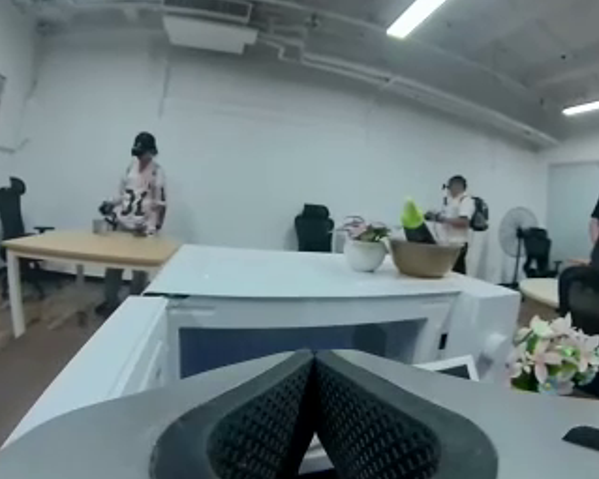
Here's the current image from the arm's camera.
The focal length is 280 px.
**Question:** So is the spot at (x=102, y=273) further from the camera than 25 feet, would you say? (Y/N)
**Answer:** N.

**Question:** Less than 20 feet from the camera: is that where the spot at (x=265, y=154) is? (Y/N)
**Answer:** Y.

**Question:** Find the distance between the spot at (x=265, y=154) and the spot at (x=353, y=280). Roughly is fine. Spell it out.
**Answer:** Eleven feet.

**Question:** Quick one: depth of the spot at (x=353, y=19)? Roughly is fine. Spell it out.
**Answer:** Seven feet.

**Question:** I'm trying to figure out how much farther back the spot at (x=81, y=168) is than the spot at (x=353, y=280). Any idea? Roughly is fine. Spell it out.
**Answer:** Eight feet.

